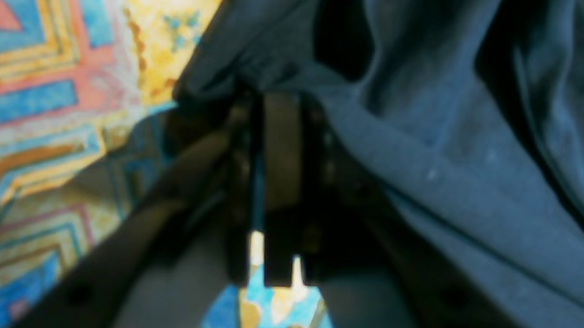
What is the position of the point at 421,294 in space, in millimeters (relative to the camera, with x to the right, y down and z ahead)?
(18, 18, 65)

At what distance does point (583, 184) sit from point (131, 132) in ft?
0.564

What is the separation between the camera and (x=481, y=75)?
0.158 metres

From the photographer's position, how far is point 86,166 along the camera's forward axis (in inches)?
4.27

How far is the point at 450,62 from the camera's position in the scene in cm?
14.8

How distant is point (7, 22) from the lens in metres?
0.100

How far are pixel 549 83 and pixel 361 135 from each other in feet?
0.283

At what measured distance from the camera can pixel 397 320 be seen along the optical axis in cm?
6.7

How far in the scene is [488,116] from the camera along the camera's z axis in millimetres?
162

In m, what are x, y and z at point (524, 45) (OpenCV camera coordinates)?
(0.084, -0.043, 0.165)

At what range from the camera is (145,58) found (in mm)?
114

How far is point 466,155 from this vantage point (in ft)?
0.521

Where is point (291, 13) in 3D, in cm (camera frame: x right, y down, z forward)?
(0.0, -4.2, 12.6)

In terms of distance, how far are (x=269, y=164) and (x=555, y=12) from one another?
0.445ft

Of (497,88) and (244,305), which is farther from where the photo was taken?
(497,88)

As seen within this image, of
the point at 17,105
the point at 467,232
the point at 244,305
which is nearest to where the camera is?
the point at 17,105

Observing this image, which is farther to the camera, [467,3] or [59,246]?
[467,3]

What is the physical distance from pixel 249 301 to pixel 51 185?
2.37 inches

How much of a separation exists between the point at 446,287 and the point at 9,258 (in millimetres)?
94

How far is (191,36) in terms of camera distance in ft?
0.389

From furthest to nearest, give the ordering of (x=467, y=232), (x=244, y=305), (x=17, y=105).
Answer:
(x=467, y=232) > (x=244, y=305) > (x=17, y=105)

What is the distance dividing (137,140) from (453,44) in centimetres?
10.3

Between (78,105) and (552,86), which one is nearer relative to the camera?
(78,105)
